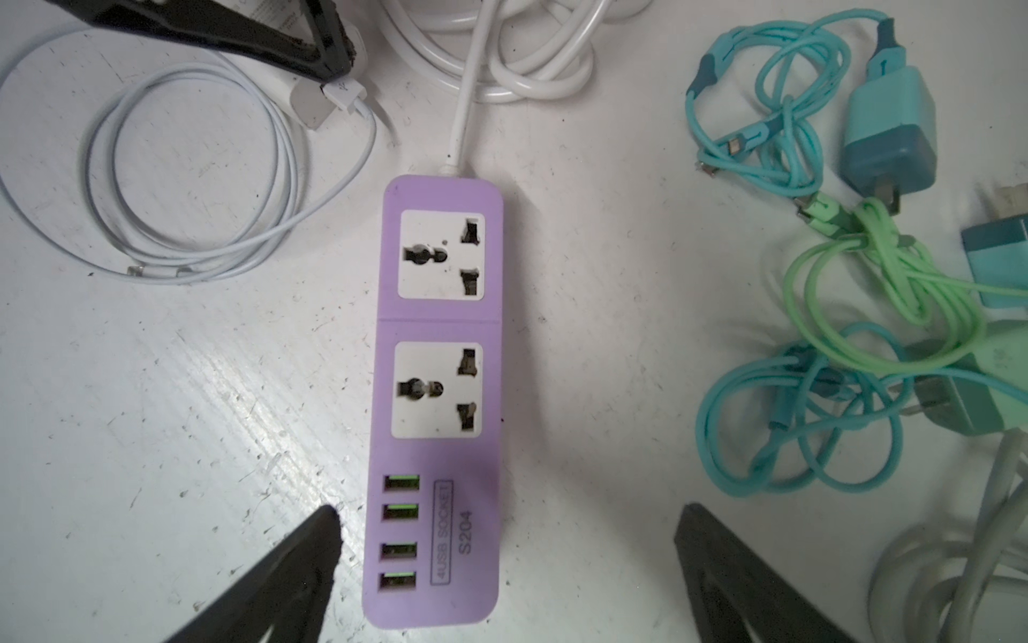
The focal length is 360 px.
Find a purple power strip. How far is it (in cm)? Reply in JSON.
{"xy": [433, 478], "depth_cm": 13.4}
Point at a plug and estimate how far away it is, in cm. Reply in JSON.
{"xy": [890, 150], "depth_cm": 17.2}
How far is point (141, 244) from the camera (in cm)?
16.1
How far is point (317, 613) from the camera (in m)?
0.08
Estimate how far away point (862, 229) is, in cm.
18.8
